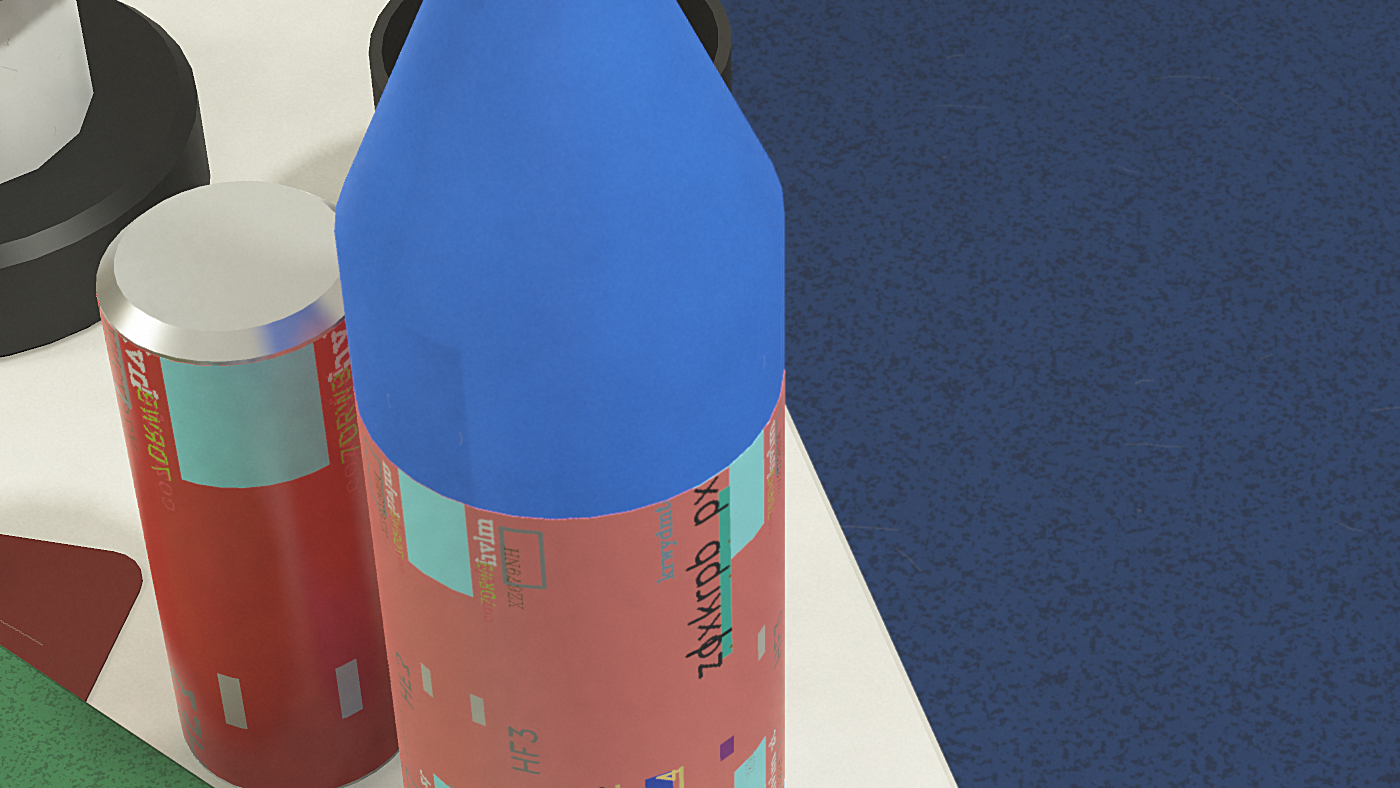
Q1. Pick the nearer of the point at (1076, 721) and the point at (458, 408).
A1. the point at (458, 408)

Q2. Which sits in front relative to the camera, the can at pixel (251, 482) or the point at (630, 448)?
A2. the point at (630, 448)

Q3. what is distance of the point at (272, 703) to the camera
A3. about 0.651 metres

Q4. How distant is the can at pixel (251, 482) from the point at (458, 408)?
A4. about 0.107 metres

Q5. What's the depth of the point at (1282, 287) in this frame?
A5. about 2.138 metres

Q6. Measure how far the point at (1076, 721) and the point at (272, 703) are from each other.
A6. about 1.249 metres

Q7. Of the point at (867, 237) and the point at (693, 712), which one is farther from the camera?
A7. the point at (867, 237)

